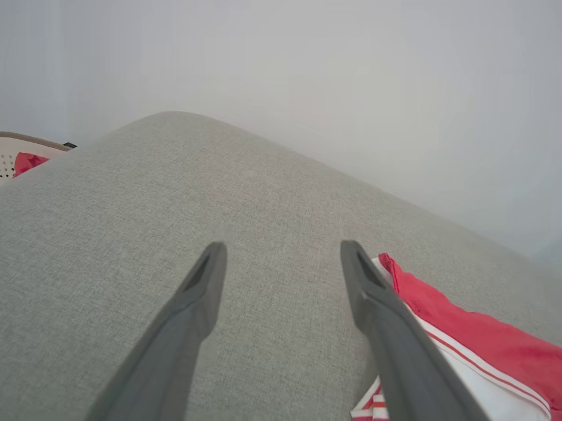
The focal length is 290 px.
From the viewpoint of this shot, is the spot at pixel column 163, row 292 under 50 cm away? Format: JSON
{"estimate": true}
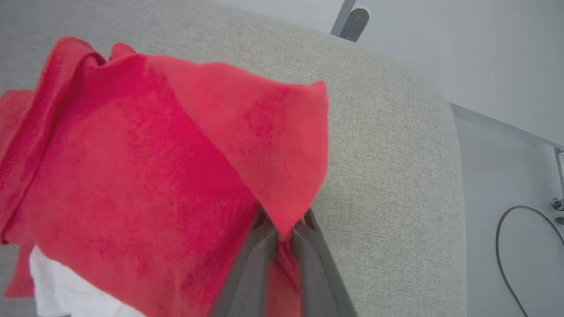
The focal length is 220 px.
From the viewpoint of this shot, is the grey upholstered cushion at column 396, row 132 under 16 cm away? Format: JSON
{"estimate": false}
